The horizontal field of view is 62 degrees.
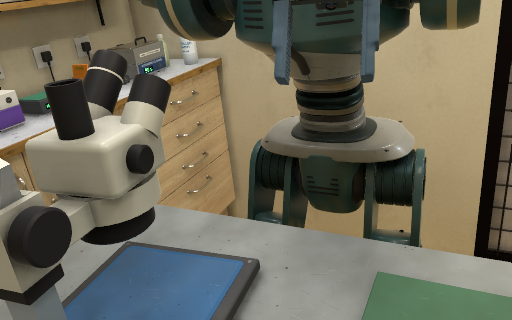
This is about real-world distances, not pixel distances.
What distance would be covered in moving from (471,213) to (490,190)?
0.131m

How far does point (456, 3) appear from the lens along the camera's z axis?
54.1 cm

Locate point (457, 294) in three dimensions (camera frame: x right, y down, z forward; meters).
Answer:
(0.213, 0.142, 0.453)

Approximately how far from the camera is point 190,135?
189.0 centimetres

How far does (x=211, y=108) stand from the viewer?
79.67 inches

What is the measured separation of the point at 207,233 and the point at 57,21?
60.14 inches

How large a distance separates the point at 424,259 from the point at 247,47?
1.565 meters

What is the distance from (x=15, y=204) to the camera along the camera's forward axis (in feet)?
0.973

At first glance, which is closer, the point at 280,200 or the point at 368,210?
the point at 368,210

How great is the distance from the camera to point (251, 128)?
6.890 feet

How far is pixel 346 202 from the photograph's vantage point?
863 millimetres

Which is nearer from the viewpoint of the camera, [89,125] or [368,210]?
[89,125]

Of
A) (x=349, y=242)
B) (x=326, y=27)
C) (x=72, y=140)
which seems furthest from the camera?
(x=326, y=27)

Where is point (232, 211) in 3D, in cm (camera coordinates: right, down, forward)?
(-13.0, 28.5, 237.6)

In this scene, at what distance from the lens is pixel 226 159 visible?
2190mm

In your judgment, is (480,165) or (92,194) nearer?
(92,194)

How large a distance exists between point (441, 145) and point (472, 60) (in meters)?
0.350

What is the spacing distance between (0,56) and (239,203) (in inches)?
50.85

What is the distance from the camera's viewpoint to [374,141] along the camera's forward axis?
31.25 inches

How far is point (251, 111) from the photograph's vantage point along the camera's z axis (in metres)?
2.061

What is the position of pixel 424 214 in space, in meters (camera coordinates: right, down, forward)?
(0.739, 0.239, 1.884)

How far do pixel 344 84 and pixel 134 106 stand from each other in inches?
18.10

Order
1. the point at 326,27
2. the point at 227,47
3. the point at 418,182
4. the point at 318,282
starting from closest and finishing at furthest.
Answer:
the point at 318,282 → the point at 326,27 → the point at 418,182 → the point at 227,47
